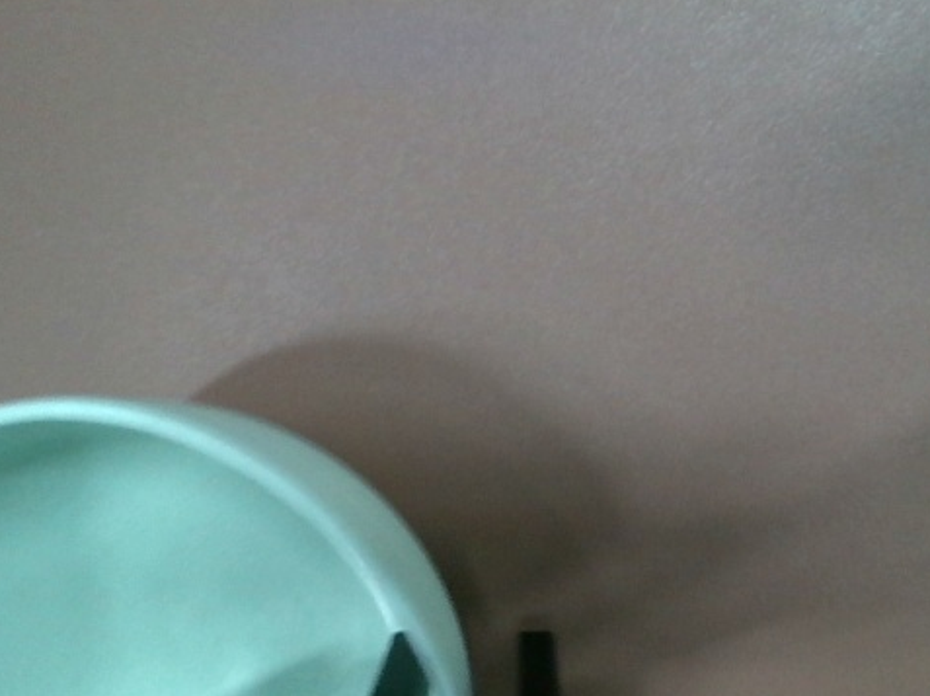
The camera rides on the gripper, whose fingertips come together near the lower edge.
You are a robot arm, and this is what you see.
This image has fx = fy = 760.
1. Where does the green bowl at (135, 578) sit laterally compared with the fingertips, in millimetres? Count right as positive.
-81
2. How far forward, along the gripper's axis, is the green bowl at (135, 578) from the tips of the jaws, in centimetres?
1.6
